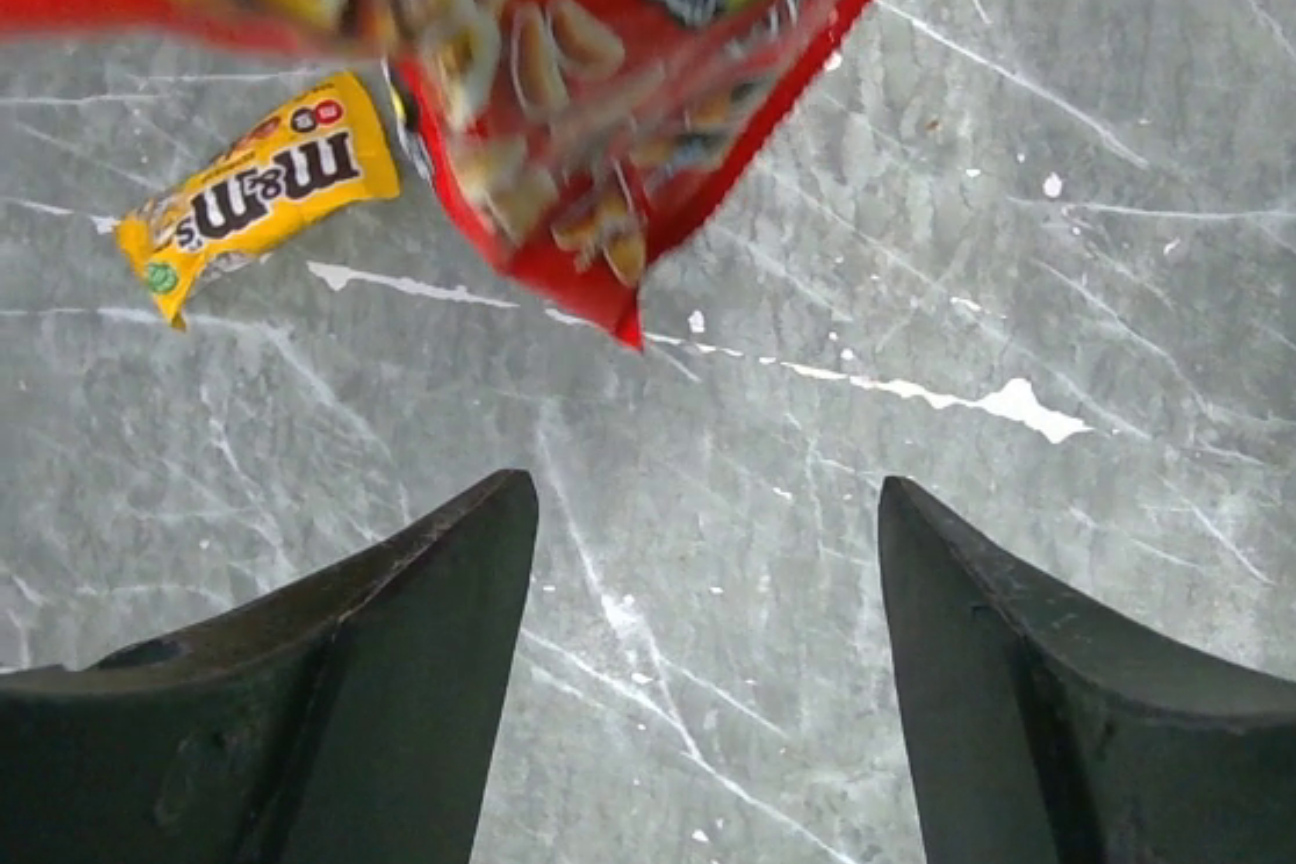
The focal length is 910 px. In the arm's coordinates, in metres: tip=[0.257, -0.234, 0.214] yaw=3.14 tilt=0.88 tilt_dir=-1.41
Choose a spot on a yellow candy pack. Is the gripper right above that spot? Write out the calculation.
Yellow candy pack: at (317, 156)
Spot straight below the gripper: (860, 438)
Gap right in the image: about -0.216 m
Gap up in the image: about 0.114 m
Image right, in the arm's axes = (cos(yaw), sin(yaw)) = (cos(3.14), sin(3.14)) = (-1.000, 0.002)
Image up, in the arm's axes = (-sin(yaw), cos(yaw)) = (-0.002, -1.000)
Move = gap right * image right + gap up * image up = -0.216 * (-1.000, 0.002) + 0.114 * (-0.002, -1.000) = (0.216, -0.114) m
Target = tip + move = (0.257, -0.234) + (0.216, -0.114) = (0.473, -0.348) m
Length of the move = sqrt(0.216^2 + (-0.114)^2) = 0.244 m
Lined up (within 0.02 m)? 0.244 >= 0.02, so no
